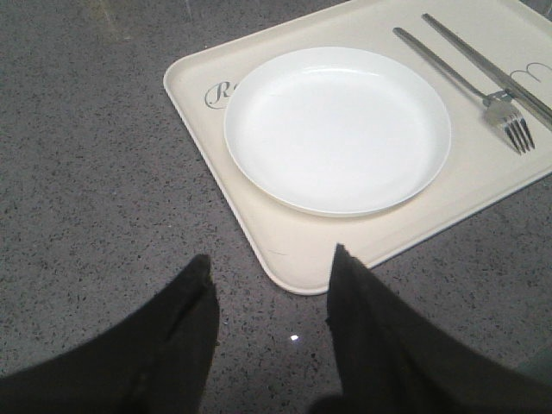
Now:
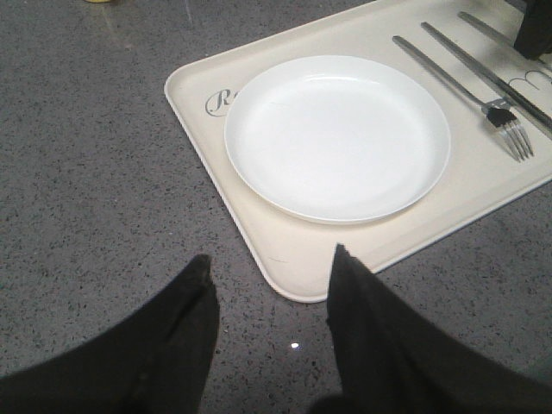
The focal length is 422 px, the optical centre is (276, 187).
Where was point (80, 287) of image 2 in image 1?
[79, 280]
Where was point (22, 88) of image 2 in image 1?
[20, 80]
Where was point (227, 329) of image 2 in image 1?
[226, 321]
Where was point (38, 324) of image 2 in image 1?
[37, 316]
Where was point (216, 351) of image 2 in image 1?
[215, 344]
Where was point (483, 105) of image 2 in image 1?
[484, 97]
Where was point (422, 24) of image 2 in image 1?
[423, 16]
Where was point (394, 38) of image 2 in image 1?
[395, 30]
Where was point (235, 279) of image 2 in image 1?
[234, 271]
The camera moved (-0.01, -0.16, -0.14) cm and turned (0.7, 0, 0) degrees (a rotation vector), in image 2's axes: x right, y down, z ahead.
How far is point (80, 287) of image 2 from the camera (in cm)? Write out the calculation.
Match in image 1: (79, 280)
Lens distortion: small
Without the rotation = (79, 280) rotated by (-0.7, 0, 0) degrees = (78, 285)
Shift in x = 78 - 80 = -2 px, too small to triangulate
Estimated depth ≈ 29.4 cm
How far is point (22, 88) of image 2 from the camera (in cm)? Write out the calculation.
Match in image 1: (20, 80)
Lens distortion: small
Without the rotation = (20, 80) rotated by (-0.7, 0, 0) degrees = (21, 85)
Shift in y = 85 - 88 = -3 px, too small to triangulate
Estimated depth ≈ 41.9 cm
